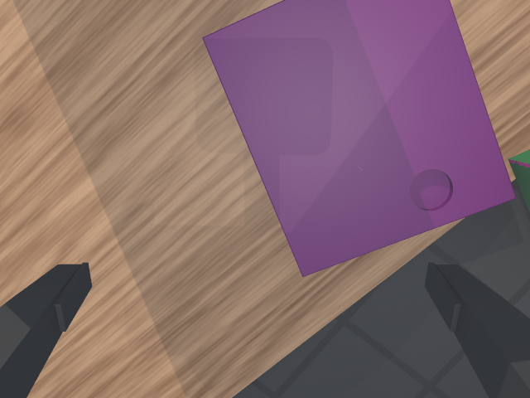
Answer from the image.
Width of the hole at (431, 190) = 0.7 inches
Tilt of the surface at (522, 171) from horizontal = 90 deg
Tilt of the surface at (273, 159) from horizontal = 0 deg
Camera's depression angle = 78 deg
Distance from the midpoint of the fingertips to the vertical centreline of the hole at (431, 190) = 2.7 inches
